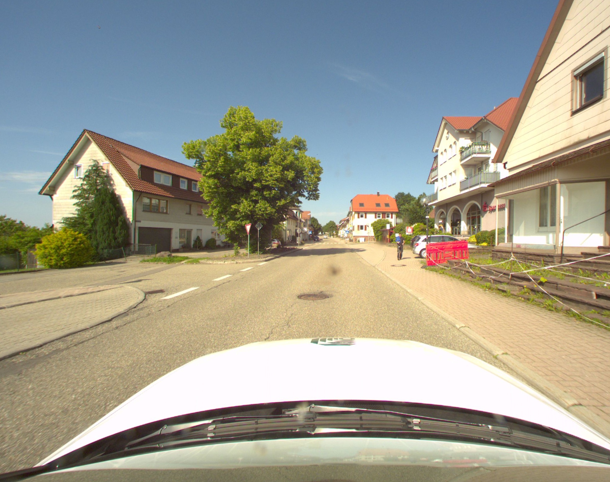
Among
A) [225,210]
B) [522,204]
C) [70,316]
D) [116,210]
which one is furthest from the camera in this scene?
[116,210]

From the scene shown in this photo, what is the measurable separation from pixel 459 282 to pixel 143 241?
87.6 ft

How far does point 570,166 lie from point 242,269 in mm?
13427

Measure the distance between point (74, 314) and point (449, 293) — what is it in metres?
8.65

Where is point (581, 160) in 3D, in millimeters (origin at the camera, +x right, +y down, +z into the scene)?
(7099, -2025, 6267)

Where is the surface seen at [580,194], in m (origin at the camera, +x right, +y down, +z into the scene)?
(8.25, -1.37, 7.34)

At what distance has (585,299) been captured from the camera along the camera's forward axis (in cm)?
444

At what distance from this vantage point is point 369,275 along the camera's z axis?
10.7 m

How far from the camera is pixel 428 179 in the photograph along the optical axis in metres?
35.5

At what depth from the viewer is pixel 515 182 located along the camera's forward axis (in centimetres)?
876

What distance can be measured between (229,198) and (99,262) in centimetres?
1253

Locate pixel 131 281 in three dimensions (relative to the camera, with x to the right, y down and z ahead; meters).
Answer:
(-6.87, 1.61, 11.57)

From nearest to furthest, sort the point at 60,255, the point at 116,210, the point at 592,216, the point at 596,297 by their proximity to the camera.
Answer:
the point at 596,297 → the point at 592,216 → the point at 60,255 → the point at 116,210

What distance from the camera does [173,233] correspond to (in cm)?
2914

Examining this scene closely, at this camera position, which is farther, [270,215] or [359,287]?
[270,215]

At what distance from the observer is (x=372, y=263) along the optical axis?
52.0ft

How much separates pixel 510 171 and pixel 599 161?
413 cm

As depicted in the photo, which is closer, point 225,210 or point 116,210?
point 225,210

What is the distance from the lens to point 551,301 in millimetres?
4885

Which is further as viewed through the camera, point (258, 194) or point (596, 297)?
point (258, 194)

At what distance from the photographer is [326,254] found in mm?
25754

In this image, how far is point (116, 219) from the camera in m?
24.3

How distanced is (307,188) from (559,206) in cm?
1653
